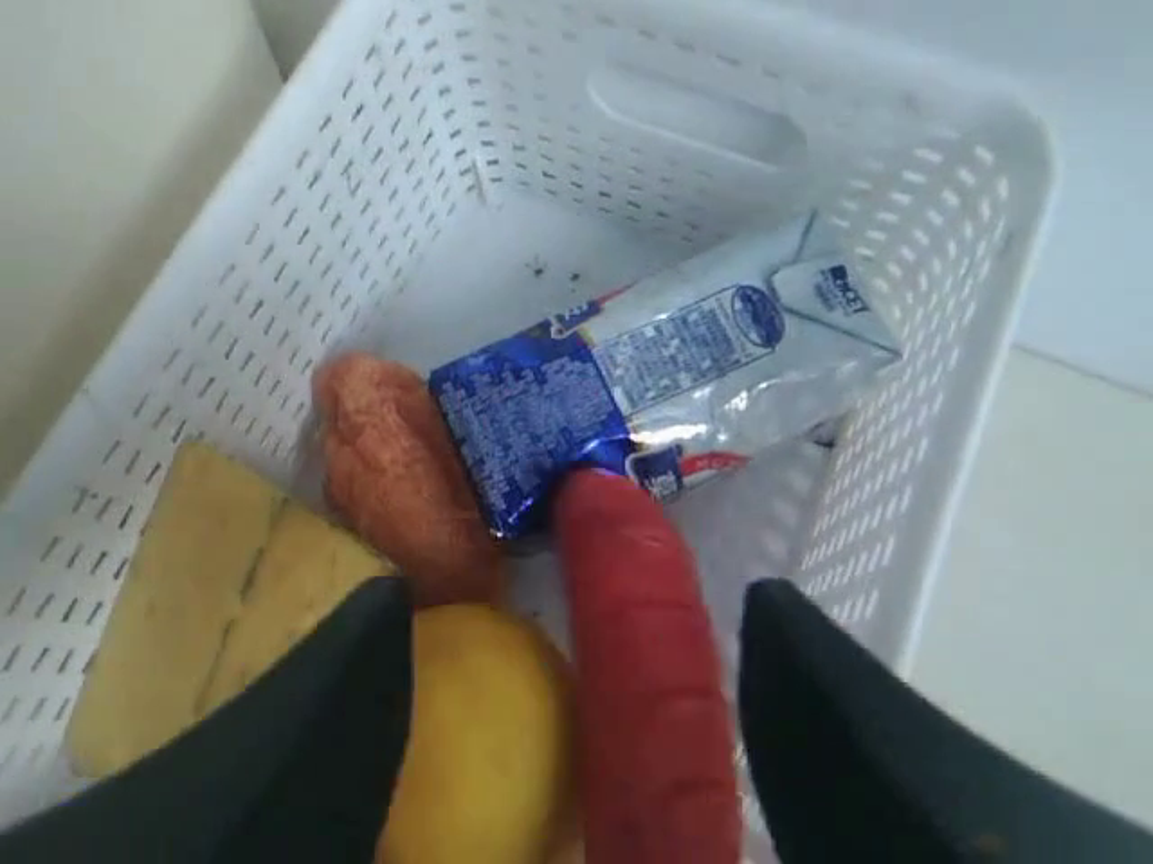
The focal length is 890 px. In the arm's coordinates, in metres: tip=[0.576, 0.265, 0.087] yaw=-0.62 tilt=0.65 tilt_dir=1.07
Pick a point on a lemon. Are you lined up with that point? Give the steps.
Lemon: at (481, 796)
Spot straight below the gripper: (594, 649)
Gap right in the picture ≈ -0.021 m
Gap up in the picture ≈ -0.026 m
Picture right, in the arm's axes = (cos(yaw), sin(yaw)) = (cos(-0.62), sin(-0.62)) = (0.814, -0.581)
Picture up, in the arm's axes = (-sin(yaw), cos(yaw)) = (0.581, 0.814)
Move = gap right * picture right + gap up * picture up = -0.021 * (0.814, -0.581) + (-0.026) * (0.581, 0.814) = (-0.032, -0.009) m
New position = tip + move = (0.576, 0.265) + (-0.032, -0.009) = (0.544, 0.256) m
Length of the move = sqrt((-0.032)^2 + (-0.009)^2) = 0.033 m
Lined up (within 0.02 m)? 0.033 >= 0.02, so no
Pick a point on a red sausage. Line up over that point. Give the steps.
Red sausage: at (671, 701)
Spot straight below the gripper: (594, 649)
Gap right in the picture ≈ 0.013 m
Gap up in the picture ≈ -0.008 m
Picture right, in the arm's axes = (cos(yaw), sin(yaw)) = (cos(-0.62), sin(-0.62)) = (0.814, -0.581)
Picture up, in the arm's axes = (-sin(yaw), cos(yaw)) = (0.581, 0.814)
Move = gap right * picture right + gap up * picture up = 0.013 * (0.814, -0.581) + (-0.008) * (0.581, 0.814) = (0.006, -0.014) m
New position = tip + move = (0.576, 0.265) + (0.006, -0.014) = (0.582, 0.251) m
Length of the move = sqrt(0.006^2 + (-0.014)^2) = 0.015 m
Lined up already (within 0.02 m)? 0.015 < 0.02, so yes
